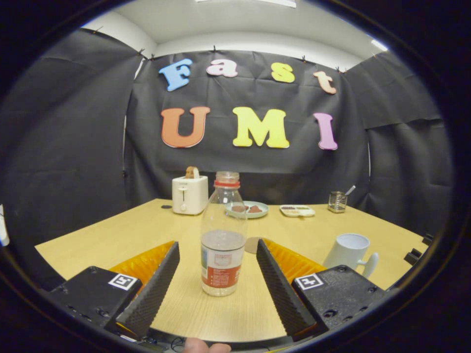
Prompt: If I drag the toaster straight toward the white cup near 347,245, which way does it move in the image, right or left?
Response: right

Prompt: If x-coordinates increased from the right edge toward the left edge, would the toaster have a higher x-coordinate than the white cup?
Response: yes

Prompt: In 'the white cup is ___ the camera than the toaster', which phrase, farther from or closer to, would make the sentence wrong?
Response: farther from

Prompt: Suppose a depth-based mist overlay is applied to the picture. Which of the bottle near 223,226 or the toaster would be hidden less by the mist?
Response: the bottle

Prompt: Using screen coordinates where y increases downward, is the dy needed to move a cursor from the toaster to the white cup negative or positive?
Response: positive

